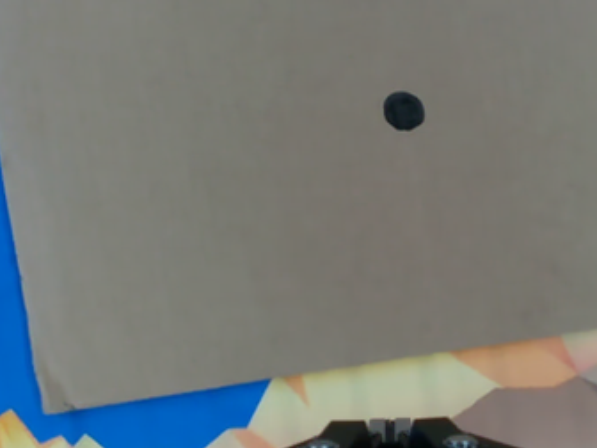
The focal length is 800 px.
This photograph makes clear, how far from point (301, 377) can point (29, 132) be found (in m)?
0.21

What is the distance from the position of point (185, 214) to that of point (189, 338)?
2.77 inches

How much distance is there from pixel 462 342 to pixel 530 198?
87 mm

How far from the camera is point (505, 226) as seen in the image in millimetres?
428

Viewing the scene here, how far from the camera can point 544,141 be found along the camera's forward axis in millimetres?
423

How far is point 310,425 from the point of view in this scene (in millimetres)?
455

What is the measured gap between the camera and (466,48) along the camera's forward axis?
43.1 centimetres

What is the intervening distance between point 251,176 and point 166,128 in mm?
56

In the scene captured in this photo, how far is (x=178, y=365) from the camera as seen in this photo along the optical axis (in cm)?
46.7

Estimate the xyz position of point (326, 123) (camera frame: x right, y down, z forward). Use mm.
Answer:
(15, -56, 447)

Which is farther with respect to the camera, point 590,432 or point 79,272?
point 79,272

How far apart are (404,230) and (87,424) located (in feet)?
0.70

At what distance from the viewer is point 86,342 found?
478 millimetres

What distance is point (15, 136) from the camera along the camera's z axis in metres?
0.48

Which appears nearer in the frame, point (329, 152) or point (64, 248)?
point (329, 152)

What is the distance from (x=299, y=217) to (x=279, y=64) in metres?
0.09

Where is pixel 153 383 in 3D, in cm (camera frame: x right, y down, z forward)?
(-8.2, 9.1, 47.0)

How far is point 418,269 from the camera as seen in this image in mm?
439

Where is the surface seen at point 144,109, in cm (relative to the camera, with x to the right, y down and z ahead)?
(-8.6, -6.5, 46.9)

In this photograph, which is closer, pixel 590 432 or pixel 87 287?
pixel 590 432

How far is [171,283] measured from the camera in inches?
18.39
